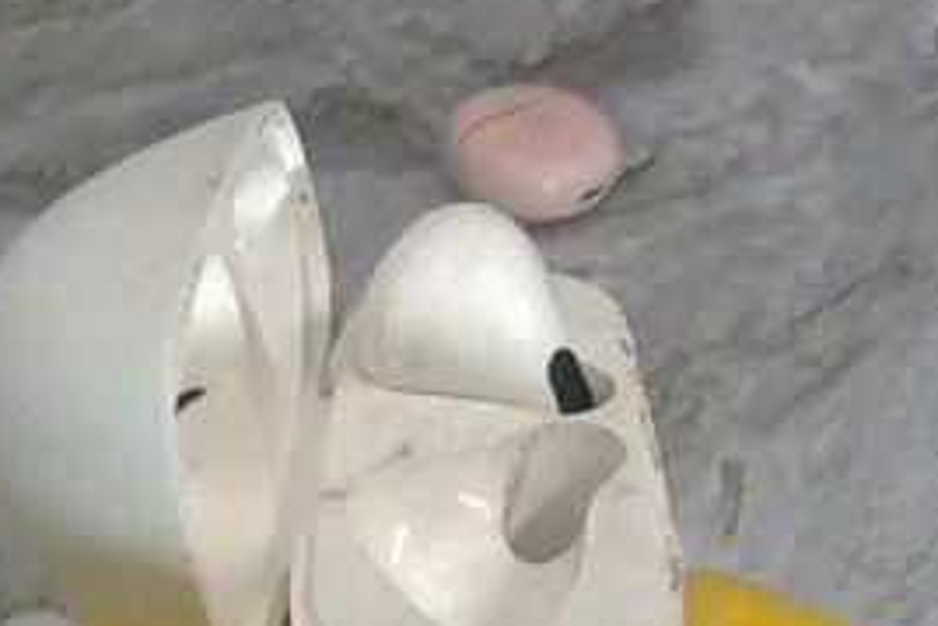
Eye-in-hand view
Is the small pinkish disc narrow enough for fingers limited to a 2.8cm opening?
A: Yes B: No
B
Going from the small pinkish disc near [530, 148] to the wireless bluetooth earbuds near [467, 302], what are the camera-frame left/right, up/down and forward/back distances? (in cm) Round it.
2cm to the left, 1cm down and 30cm back
